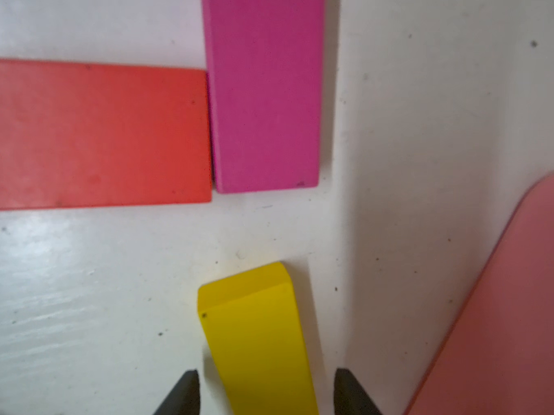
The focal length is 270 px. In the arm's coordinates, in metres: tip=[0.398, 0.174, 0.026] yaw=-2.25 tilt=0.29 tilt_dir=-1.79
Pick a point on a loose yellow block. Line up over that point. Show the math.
Loose yellow block: at (260, 352)
Going straight down, the gripper lands at: (263, 389)
Error right in the image ≈ -0.001 m
Error up in the image ≈ 0.016 m
Image right, in the arm's axes = (cos(yaw), sin(yaw)) = (cos(-2.25), sin(-2.25)) = (-0.628, -0.778)
Image up, in the arm's axes = (-sin(yaw), cos(yaw)) = (0.778, -0.628)
Move = error right × image right + error up × image up = -0.001 × (-0.628, -0.778) + 0.016 × (0.778, -0.628) = (0.013, -0.009) m
New position = tip + move = (0.398, 0.174) + (0.013, -0.009) = (0.411, 0.165) m
Distance to move = √(0.013² + (-0.009)²) = 0.016 m
Already lined up (within 0.02 m)? 0.016 < 0.02, so yes
